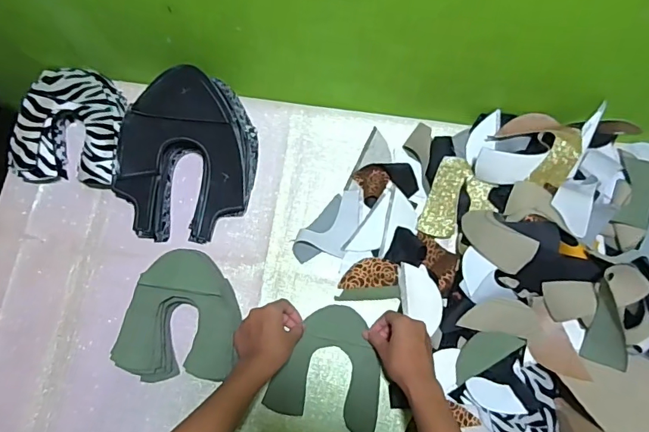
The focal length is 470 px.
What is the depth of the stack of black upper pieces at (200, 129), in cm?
68.0
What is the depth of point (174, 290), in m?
0.617
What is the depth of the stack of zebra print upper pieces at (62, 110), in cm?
70.9
